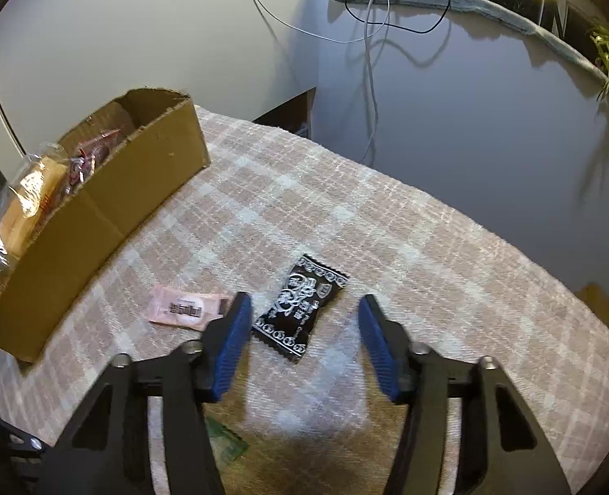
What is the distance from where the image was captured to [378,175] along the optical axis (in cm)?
18.0

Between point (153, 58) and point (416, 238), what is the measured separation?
39.3cm

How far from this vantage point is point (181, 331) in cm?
12.0

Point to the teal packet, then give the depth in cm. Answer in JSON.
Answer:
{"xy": [223, 443], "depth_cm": 8.6}

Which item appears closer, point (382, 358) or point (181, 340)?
point (382, 358)

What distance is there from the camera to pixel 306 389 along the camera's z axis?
104 mm

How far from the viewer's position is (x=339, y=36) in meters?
0.415

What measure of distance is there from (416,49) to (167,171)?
50.2cm

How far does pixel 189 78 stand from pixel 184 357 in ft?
1.331

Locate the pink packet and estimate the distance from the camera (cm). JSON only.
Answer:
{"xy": [188, 310], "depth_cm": 12.2}

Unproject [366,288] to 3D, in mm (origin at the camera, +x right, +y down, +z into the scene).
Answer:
(33, 22, 131)

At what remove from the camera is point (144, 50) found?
21.0 cm

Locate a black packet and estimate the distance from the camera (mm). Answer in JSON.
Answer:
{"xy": [302, 308], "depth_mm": 120}

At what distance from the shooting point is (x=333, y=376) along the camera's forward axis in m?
0.107

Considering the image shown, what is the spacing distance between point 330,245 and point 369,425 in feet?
0.330

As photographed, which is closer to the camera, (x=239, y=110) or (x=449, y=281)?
(x=449, y=281)

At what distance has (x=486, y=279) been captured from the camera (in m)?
0.127

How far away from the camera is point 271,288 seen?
0.133 m

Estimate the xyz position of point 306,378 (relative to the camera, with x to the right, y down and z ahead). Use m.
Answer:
(0.001, 0.062, 0.107)
